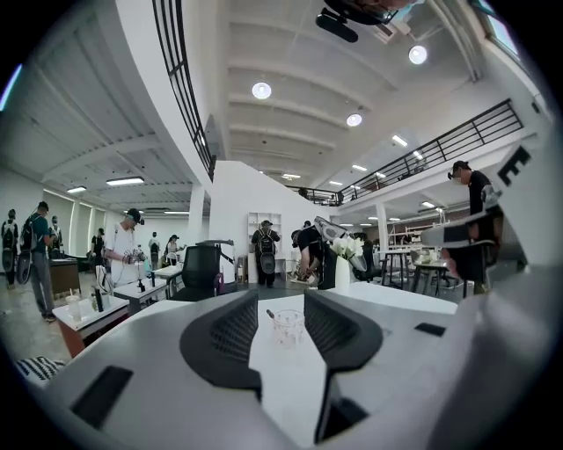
> How do the surface at column 274, row 166 and the surface at column 366, row 156 compare, which is closer to the camera?
the surface at column 366, row 156
> How much extra distance from the camera does the surface at column 344, row 154 have compared with the surface at column 268, row 296, in centimetres?
about 408 cm
> Which is further into the scene, the surface at column 176, row 267 or the surface at column 164, row 214?
the surface at column 164, row 214
> The surface at column 164, row 214 from the surface at column 274, row 166, distance, in centimetres?
about 718 cm
